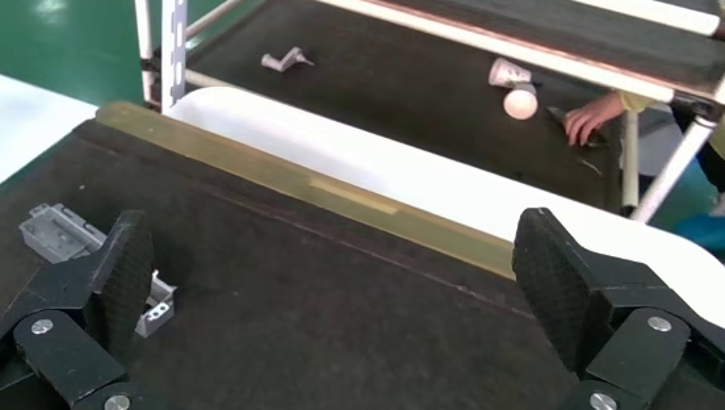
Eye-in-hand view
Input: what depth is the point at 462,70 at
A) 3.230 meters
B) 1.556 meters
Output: B) 1.556 meters
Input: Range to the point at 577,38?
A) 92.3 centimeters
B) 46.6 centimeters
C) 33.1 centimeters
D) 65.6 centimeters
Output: A) 92.3 centimeters
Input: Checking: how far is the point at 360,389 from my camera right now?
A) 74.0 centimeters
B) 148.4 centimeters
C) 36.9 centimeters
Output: C) 36.9 centimeters
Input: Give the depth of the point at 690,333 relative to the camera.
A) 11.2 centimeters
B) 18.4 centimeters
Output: A) 11.2 centimeters
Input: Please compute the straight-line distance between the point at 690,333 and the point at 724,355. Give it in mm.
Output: 6 millimeters
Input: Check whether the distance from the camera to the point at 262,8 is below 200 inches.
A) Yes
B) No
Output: A) Yes
